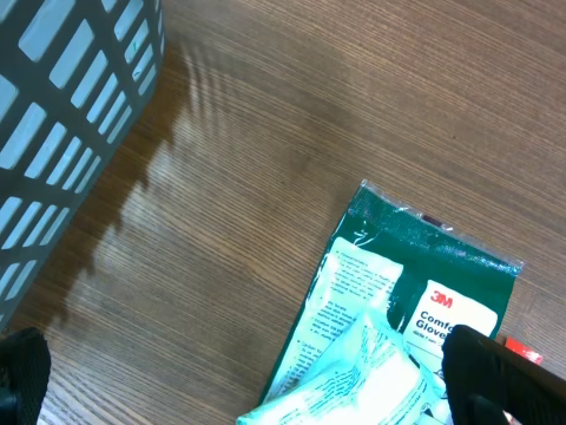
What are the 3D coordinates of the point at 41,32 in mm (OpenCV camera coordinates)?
(-77, -57, 114)

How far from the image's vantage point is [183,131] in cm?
28.2

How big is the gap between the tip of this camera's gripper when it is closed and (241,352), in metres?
0.188

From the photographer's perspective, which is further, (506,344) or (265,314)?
(506,344)

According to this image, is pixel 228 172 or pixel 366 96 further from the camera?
pixel 366 96

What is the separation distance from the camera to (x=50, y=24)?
0.381 ft

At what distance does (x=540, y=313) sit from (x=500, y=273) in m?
0.045

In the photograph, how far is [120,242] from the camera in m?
0.267

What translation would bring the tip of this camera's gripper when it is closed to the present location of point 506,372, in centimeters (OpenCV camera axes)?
(5.2, -0.4, -1.9)

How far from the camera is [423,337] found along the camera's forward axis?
0.275 m

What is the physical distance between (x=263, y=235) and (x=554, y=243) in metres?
0.224

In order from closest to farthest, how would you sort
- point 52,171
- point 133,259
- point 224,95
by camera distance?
1. point 52,171
2. point 133,259
3. point 224,95

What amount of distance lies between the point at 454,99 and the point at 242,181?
0.180 m

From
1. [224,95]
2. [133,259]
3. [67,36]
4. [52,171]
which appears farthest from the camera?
[224,95]

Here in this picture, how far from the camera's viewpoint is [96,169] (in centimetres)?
23.0

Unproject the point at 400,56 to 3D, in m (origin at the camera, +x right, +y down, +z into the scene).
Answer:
(0.092, -0.124, 0.312)

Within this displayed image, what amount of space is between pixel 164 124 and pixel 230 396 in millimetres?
203

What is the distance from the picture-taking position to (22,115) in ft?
0.415

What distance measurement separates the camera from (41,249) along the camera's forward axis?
0.211 metres

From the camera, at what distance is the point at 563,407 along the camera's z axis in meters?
0.065

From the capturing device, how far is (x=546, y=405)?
0.219 feet

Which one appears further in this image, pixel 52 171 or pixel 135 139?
pixel 135 139

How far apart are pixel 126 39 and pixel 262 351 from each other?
21.3cm

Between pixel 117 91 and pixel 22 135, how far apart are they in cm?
7.2

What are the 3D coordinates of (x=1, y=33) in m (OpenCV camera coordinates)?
(-0.078, -0.050, 0.099)

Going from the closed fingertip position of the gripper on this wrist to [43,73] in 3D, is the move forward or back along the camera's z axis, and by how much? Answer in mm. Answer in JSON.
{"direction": "forward", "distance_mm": 31}

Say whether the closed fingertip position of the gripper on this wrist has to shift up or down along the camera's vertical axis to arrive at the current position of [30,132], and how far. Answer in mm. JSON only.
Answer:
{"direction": "up", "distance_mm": 64}
